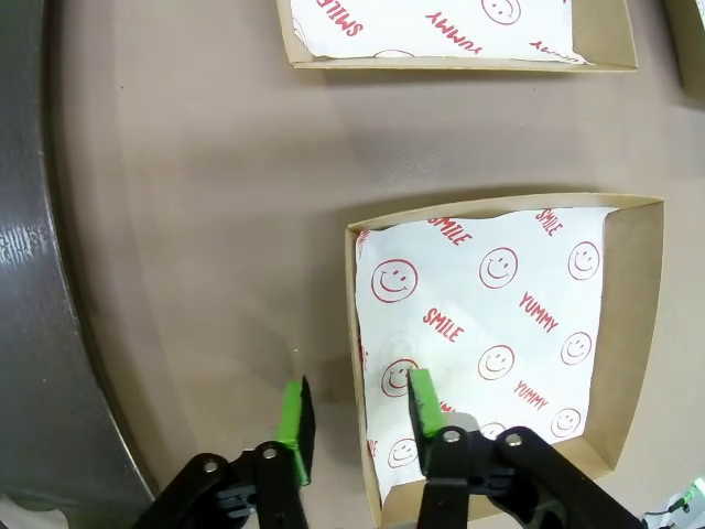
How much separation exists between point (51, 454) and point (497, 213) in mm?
264

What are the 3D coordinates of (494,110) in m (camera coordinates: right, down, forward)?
(0.056, -0.063, 0.143)

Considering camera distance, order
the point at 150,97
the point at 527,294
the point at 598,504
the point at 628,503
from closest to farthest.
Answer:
the point at 598,504, the point at 150,97, the point at 527,294, the point at 628,503

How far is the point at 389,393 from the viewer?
0.166 metres

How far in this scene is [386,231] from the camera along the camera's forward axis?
14.6 centimetres

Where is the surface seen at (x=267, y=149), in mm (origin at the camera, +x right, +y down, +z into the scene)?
(-31, -45, 141)

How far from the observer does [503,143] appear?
14.6 cm

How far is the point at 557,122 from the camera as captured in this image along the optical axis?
14.6cm

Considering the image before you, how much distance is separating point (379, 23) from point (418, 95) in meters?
0.032

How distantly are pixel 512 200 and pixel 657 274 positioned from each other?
0.077 m

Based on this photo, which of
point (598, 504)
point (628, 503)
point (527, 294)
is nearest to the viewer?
point (598, 504)

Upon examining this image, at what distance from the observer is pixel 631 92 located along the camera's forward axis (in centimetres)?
14.3

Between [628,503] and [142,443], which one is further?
[628,503]

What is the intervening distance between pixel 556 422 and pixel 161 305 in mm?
203

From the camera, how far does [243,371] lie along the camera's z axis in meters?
0.163

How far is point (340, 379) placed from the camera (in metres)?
0.167

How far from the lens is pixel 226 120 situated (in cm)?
13.7

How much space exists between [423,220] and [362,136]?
1.53 inches

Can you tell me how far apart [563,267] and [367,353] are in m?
0.095

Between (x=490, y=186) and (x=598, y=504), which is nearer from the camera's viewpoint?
(x=598, y=504)

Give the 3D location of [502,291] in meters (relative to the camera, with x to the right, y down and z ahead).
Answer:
(0.064, 0.009, 0.162)

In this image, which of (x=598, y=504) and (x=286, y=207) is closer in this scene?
(x=598, y=504)

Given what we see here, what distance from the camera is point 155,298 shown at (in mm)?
152
